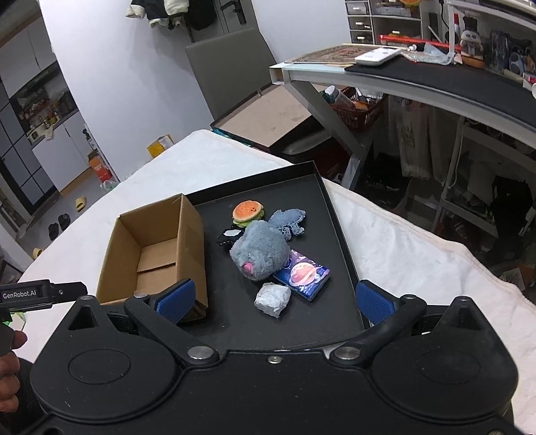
Width-wise, the crumpled white wad comes in at 4.3 cm.
The distance from the black tray at (321, 234) to the burger toy at (248, 211) is 13.2 cm.
The segment joining the crumpled white wad at (273, 298) and the grey plush toy at (260, 254) has a length of 6.1 cm.
